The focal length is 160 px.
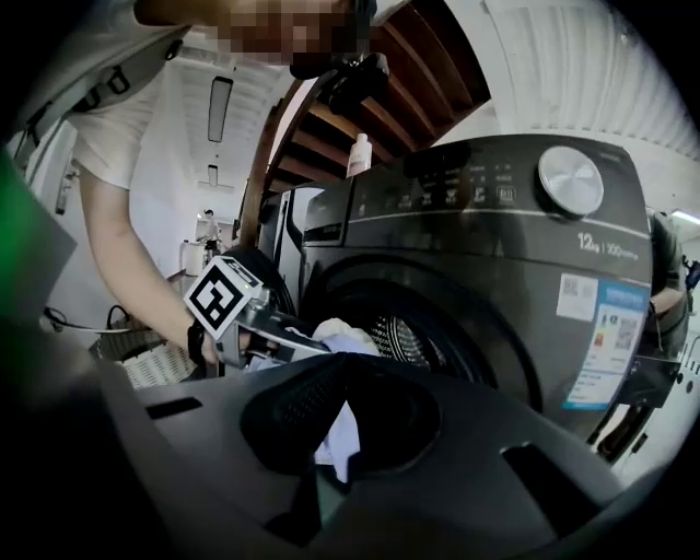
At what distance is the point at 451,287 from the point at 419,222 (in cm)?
7.9

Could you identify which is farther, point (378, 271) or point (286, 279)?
point (286, 279)

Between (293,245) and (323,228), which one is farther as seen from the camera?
(293,245)

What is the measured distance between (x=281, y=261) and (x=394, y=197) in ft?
2.19

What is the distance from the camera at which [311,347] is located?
0.564 feet

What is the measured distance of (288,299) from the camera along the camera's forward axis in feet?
1.37

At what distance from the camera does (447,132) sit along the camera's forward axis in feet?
3.99

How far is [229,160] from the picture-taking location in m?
2.46

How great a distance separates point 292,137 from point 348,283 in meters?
1.42

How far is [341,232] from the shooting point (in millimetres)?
278

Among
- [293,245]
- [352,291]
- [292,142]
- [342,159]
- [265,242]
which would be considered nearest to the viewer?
[352,291]

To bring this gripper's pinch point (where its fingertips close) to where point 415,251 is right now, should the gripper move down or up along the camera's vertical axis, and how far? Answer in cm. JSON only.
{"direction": "up", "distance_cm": 7.9}

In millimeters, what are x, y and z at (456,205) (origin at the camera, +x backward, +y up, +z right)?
(-142, 70, 107)

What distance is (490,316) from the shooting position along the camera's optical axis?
0.394 ft

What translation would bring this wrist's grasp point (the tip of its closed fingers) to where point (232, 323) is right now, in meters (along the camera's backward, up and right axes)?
(-0.029, 0.005, -0.108)

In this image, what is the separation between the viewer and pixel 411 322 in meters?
0.18

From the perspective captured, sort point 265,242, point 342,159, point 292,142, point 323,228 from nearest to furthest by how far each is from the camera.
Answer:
point 323,228
point 265,242
point 292,142
point 342,159

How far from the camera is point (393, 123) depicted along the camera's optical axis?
1154 millimetres

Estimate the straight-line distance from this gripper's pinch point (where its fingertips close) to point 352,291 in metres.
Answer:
0.16

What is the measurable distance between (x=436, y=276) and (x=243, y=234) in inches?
66.10

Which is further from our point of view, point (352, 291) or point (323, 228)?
point (323, 228)

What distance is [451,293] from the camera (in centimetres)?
15.2

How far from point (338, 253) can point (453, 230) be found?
18.8 centimetres

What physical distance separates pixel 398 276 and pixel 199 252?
4.27m

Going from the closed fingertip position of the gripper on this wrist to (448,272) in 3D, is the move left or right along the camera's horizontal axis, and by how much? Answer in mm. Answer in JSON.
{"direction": "right", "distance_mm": 106}

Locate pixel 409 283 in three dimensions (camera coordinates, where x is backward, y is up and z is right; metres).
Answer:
(-0.191, -0.012, 0.071)

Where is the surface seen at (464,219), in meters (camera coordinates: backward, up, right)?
(-0.137, 0.053, 0.110)
